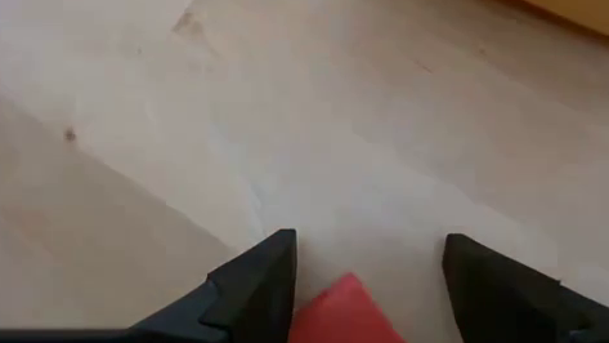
the spot at 429,319/the spot at 366,30 closer to camera:
the spot at 429,319
measured depth of the spot at 468,81:
0.12 m
the spot at 429,319–the spot at 601,26 distance:
0.09 m
depth reading for the spot at 65,97:
0.13 m
